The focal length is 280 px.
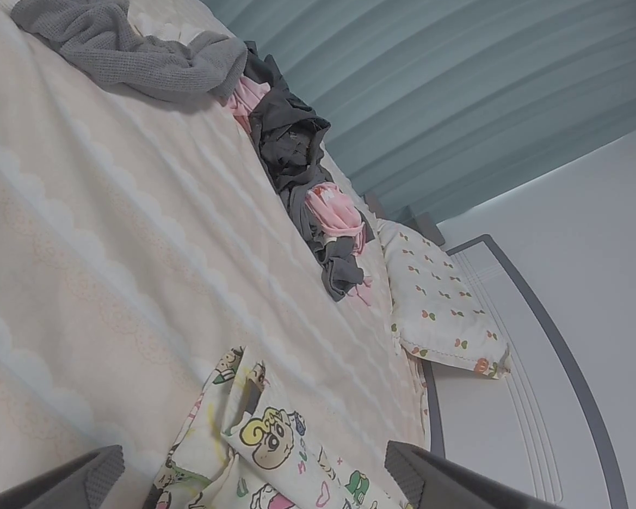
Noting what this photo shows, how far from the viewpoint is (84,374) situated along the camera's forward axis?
0.347ft

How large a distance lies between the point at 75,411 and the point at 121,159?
19.5cm

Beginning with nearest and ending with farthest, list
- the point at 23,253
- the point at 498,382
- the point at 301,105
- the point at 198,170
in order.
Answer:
1. the point at 23,253
2. the point at 198,170
3. the point at 301,105
4. the point at 498,382

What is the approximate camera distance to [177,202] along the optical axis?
232 mm

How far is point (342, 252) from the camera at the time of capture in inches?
18.26

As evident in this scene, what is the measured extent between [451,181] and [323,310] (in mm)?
1456

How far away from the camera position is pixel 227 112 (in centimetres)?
44.8

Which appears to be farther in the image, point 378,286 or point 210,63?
point 378,286

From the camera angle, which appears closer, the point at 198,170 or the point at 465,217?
the point at 198,170

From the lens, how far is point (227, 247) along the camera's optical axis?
26.9 centimetres

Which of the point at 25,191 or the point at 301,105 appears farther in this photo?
the point at 301,105

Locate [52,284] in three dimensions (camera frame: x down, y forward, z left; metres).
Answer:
(0.010, 0.112, 0.145)

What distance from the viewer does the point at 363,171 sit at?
5.101 feet

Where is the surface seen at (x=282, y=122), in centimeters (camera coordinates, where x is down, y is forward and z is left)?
(-21.5, 44.9, 5.0)

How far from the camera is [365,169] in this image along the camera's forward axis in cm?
155.0

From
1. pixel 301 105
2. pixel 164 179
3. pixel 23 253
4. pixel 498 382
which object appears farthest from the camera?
pixel 498 382

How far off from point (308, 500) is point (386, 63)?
1.534m

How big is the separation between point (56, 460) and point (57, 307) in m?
0.082

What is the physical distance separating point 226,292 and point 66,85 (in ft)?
0.791

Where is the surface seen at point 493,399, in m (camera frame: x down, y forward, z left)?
(0.375, 0.690, -0.518)

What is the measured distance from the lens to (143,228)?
0.188 metres

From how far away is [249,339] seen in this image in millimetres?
234

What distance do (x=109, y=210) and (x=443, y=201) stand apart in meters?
1.719
